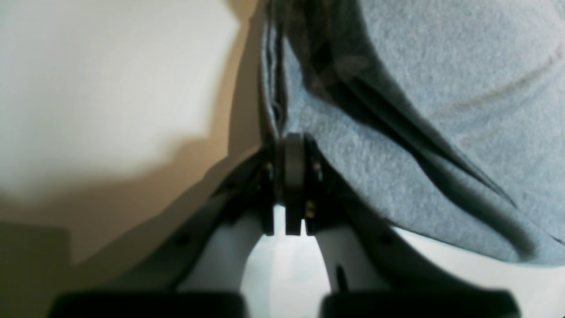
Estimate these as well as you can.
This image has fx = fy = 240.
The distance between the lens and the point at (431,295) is 4 cm.
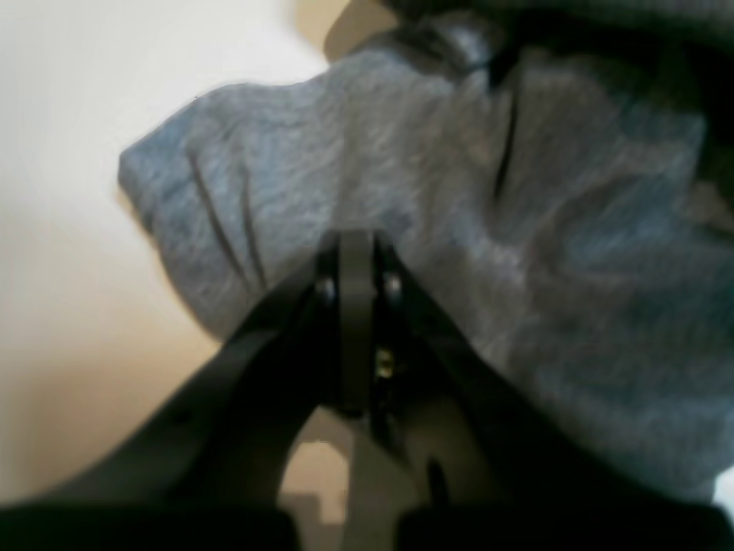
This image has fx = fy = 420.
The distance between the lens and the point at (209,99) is 15 cm.
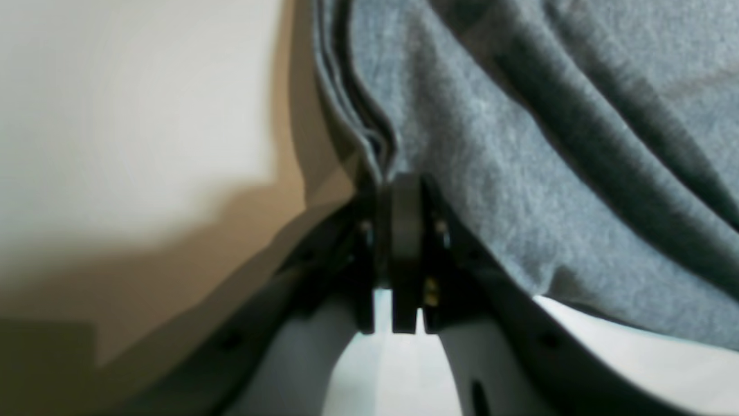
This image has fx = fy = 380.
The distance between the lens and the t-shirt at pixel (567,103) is 15 cm.
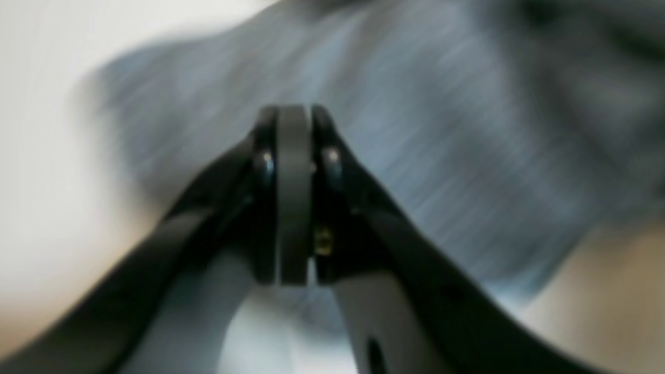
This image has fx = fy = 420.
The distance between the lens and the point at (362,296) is 8 cm.
